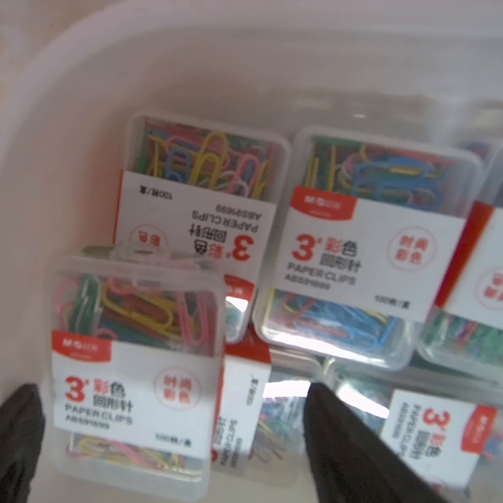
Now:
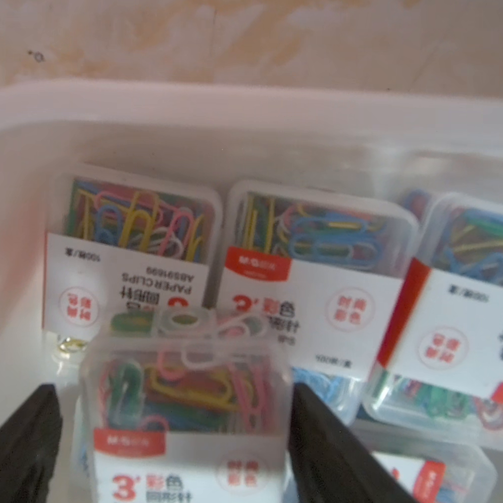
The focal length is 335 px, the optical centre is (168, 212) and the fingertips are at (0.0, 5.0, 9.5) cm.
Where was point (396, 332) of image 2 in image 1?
[456, 272]
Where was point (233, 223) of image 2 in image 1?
[299, 164]
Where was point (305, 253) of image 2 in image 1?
[367, 196]
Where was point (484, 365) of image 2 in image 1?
out of view
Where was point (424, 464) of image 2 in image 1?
[476, 409]
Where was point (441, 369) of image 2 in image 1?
[499, 310]
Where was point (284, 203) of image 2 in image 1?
[349, 148]
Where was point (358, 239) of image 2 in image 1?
[419, 184]
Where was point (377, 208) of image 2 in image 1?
[442, 151]
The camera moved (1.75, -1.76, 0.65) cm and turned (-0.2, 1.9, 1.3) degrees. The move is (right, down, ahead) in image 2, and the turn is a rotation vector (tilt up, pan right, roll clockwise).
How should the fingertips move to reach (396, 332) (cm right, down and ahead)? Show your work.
Same point in image 1: (456, 272)
Lens distortion: small
Corrected for the turn = (456, 272) rotated by (0.2, -1.9, -1.3) degrees = (438, 263)
Shift in y = 263 − 332 = -69 px
Pixels from centre = 263 − 212 = 51 px
Depth = (focal length × move down − pixels from centre × move ahead) / shift = (335 × (-1.76) − 51 × 0.65) / (-69) = (-589.6 − 33.15) / (-69) = -622.75 / (-69) = 9.0 cm
Right of the camera ≈ 6.1 cm
Down from the camera ≈ 3.0 cm
Offset = (right, down, depth) − fingertips = (6.1, 3.0, 9.0) − (0.0, 5.0, 9.5) = (6.1, -2.0, -0.5) cm
Would the fingertips close on that exact spot? no
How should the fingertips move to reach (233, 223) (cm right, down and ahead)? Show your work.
Same point in image 1: (299, 164)
Lens distortion: small
Corrected for the turn = (299, 164) rotated by (0.2, -1.9, -1.3) degrees = (285, 161)
Shift in y = 161 − 223 = -62 px
Pixels from centre = 161 − 212 = -51 px
Depth = (focal length × move down − pixels from centre × move ahead) / shift = (335 × (-1.76) − (-51) × 0.65) / (-62) = (-589.6 − (-33.15)) / (-62) = -556.45 / (-62) = 9.0 cm
Right of the camera = (x − centre x) × depth / focal length = (233 − 168) × 9.0 / 335 = 1.7 cm
Down from the camera = (y − centre y) × depth / focal length = (223 − 212) × 9.0 / 335 = 0.3 cm
Offset = (right, down, depth) − fingertips = (1.7, 0.3, 9.0) − (0.0, 5.0, 9.5) = (1.7, -4.7, -0.5) cm
Would the fingertips close on that exact spot? no
